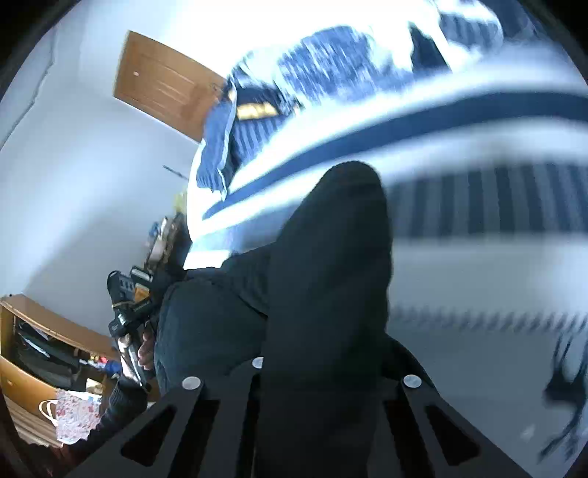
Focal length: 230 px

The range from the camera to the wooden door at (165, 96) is 156 cm.
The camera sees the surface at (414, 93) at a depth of 29 cm.
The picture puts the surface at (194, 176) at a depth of 102 cm.
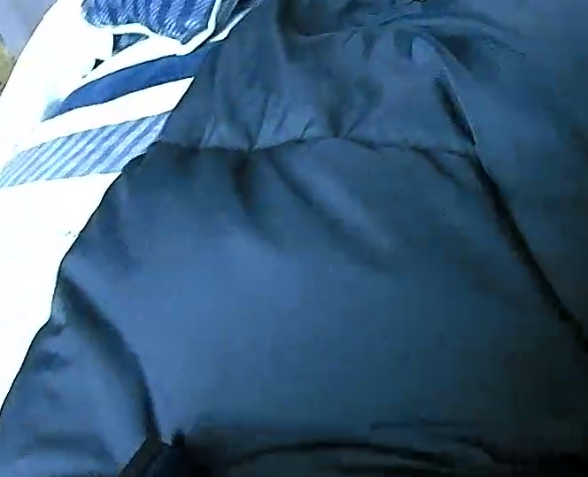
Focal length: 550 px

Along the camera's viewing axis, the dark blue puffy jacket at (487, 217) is 10 cm out.
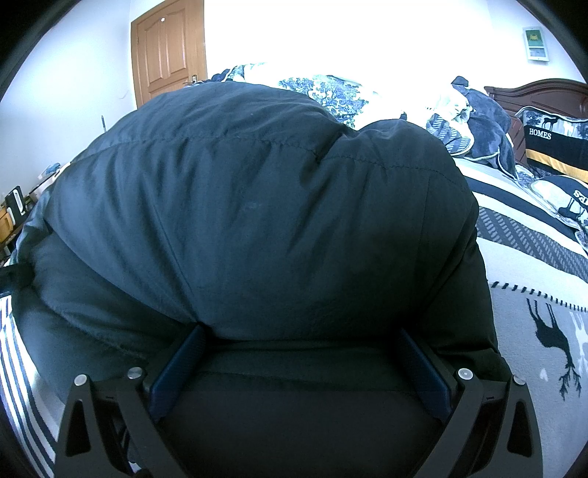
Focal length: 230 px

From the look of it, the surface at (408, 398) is 7 cm from the camera.
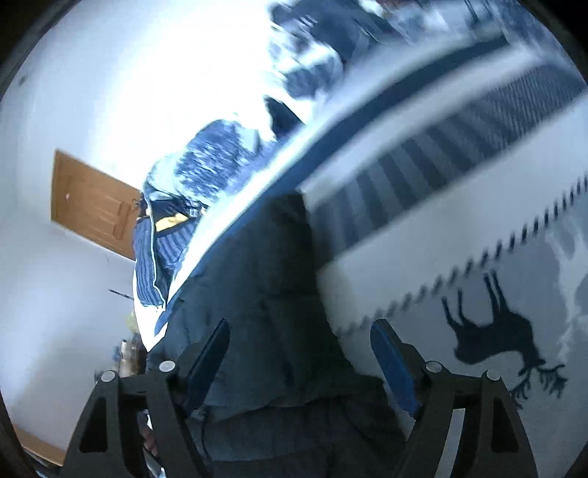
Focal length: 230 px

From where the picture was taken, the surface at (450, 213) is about 15 cm away.
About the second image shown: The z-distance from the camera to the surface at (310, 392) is 10 cm.
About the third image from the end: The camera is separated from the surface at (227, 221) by 12 cm.
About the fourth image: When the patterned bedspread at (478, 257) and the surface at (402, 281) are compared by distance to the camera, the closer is the patterned bedspread at (478, 257).
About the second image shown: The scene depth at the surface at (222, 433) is 11 cm.
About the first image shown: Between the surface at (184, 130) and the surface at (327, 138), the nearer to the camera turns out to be the surface at (327, 138).
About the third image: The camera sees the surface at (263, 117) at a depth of 8 cm.
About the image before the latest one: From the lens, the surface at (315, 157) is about 7 cm away.
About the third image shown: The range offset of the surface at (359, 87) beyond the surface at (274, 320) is 42 cm.
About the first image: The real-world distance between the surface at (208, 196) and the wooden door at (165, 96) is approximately 170 cm.
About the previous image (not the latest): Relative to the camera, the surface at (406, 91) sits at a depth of 47 cm.
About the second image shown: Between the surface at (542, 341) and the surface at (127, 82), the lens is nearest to the surface at (542, 341).
